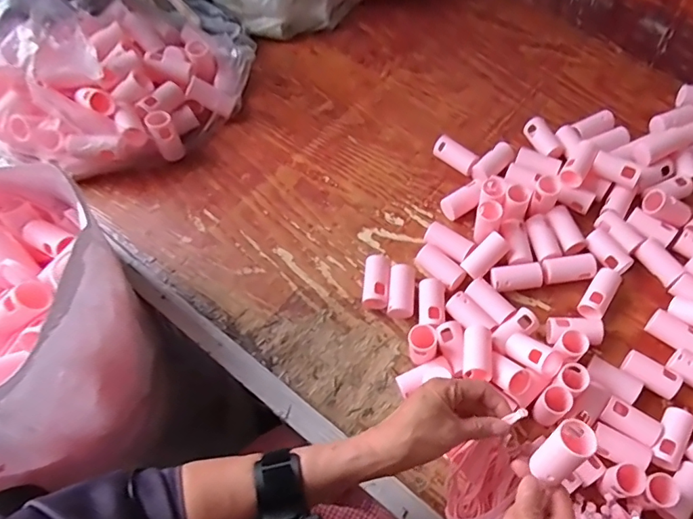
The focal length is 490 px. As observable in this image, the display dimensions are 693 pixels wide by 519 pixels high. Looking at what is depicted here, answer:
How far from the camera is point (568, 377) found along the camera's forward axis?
1.574 feet

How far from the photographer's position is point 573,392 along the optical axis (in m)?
0.468

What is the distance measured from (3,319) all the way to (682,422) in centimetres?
71.3

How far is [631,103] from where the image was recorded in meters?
0.738

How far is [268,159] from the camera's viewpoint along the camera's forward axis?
30.84 inches

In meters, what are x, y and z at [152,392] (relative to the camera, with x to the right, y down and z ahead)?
(-0.228, 0.165, 0.624)

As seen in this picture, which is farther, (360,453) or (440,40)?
(440,40)

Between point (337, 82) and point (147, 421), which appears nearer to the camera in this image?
point (147, 421)

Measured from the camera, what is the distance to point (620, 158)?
65.1 centimetres

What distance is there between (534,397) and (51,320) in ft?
1.512

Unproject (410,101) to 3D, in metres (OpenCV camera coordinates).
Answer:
(0.106, -0.244, 0.786)

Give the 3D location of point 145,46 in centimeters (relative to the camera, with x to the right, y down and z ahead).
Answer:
(-29.1, -31.6, 84.3)

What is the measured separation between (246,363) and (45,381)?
0.626 ft

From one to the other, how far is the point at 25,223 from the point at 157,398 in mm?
244

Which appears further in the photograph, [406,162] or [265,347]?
[406,162]

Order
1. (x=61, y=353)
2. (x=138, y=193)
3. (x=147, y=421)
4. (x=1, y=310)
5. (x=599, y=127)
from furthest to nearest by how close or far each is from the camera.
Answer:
(x=138, y=193)
(x=599, y=127)
(x=147, y=421)
(x=1, y=310)
(x=61, y=353)

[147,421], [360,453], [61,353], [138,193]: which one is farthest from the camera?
[138,193]

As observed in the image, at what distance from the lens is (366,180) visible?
73.3 centimetres

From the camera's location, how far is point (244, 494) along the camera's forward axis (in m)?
0.378

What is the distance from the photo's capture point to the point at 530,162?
2.222 feet

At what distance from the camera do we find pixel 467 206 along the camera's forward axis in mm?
655

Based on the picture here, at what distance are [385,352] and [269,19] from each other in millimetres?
616

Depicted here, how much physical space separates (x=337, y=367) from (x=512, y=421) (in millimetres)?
241
